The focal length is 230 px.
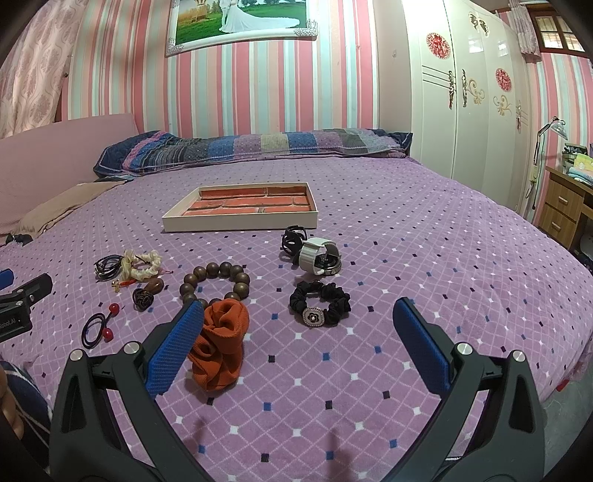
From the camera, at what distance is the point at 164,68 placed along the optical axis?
4.649 feet

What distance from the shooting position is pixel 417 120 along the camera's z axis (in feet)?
3.988

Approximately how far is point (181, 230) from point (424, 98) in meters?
1.585

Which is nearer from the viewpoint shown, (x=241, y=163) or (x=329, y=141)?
(x=241, y=163)

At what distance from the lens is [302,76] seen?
1.579 meters

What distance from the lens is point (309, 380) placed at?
0.179 metres

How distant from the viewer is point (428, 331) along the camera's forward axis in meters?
0.076

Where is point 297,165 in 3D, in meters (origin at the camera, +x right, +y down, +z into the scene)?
(0.009, -0.342, 1.075)

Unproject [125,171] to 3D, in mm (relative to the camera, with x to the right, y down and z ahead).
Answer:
(-1170, -441, 1205)

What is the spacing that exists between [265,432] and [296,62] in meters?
2.127

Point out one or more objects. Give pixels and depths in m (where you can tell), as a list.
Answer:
- orange scrunchie [221, 345]: 0.157 m
- white-strapped watch [319, 256]
- wooden bead bracelet [215, 284]
- flower charm [313, 317]: 0.224 m

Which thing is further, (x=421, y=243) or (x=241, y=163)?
(x=241, y=163)

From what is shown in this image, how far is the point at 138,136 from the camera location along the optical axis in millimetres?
1445

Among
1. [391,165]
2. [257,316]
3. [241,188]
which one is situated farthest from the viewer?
[391,165]

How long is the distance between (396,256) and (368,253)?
45 mm

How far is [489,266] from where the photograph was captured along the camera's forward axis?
28.3 cm

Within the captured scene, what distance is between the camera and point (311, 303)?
10.06 inches

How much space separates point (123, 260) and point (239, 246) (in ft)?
0.648
